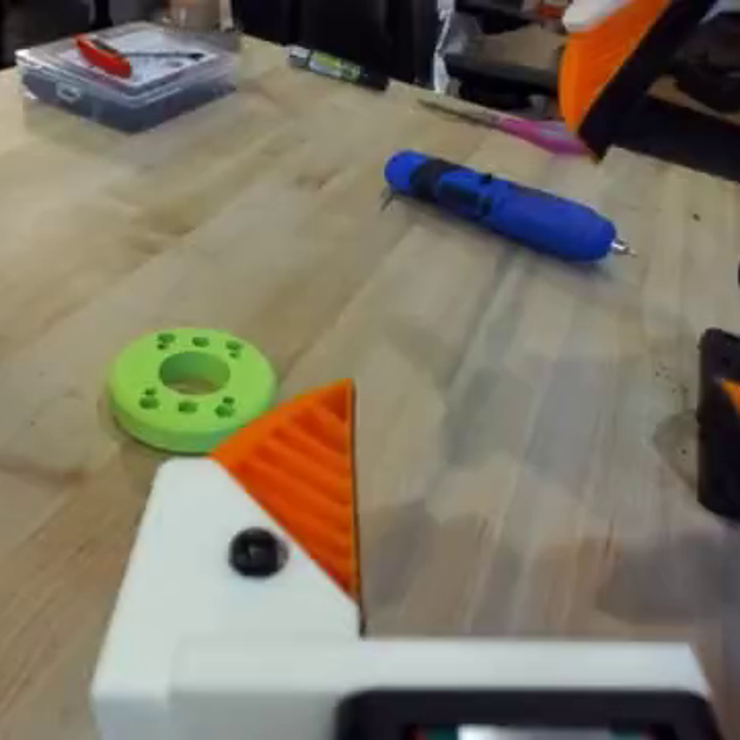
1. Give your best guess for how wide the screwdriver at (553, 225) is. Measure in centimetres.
Close to 4.4 centimetres.
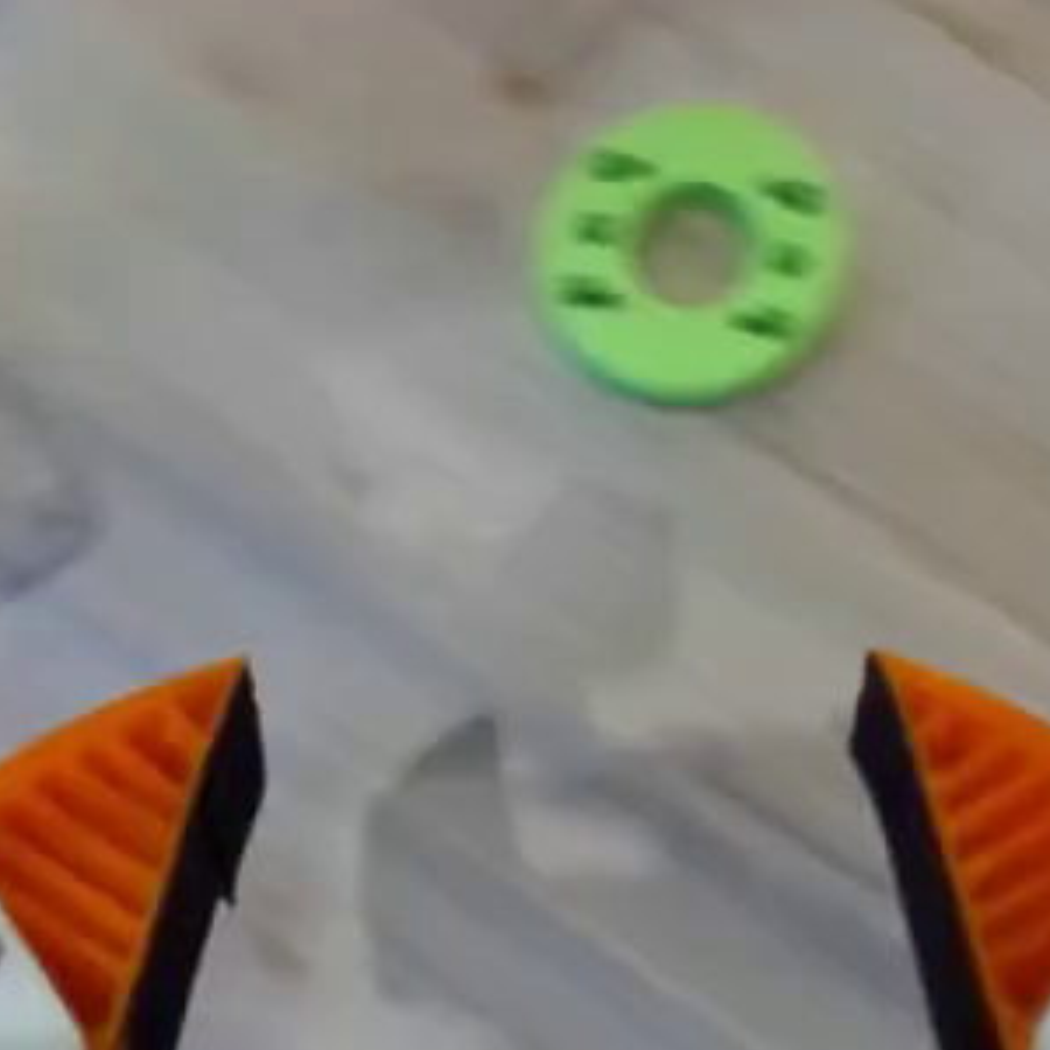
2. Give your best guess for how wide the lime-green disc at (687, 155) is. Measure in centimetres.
Close to 8.9 centimetres.
